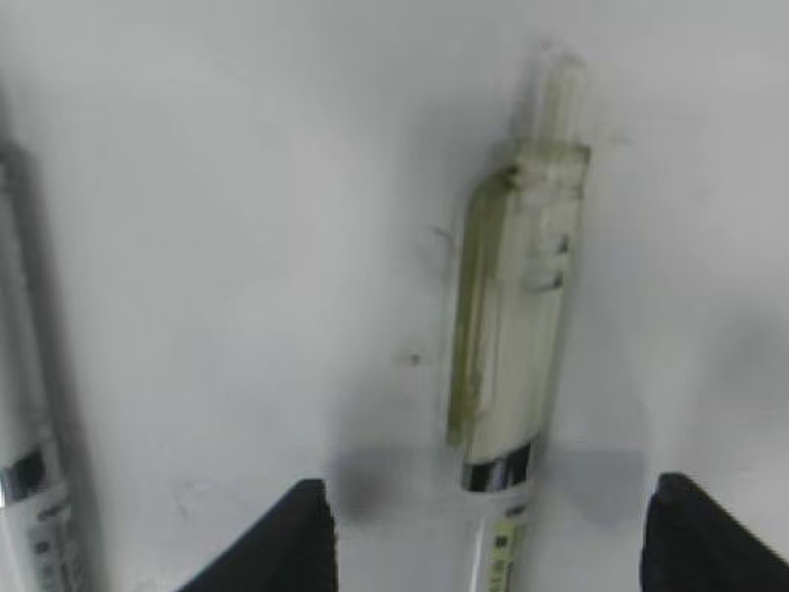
Question: How far is the white pen seen at (39, 562) from my fingertips? A rough figure will do.
Answer: Measured at the fingertips, my distance to the white pen seen at (39, 562) is 7 centimeters.

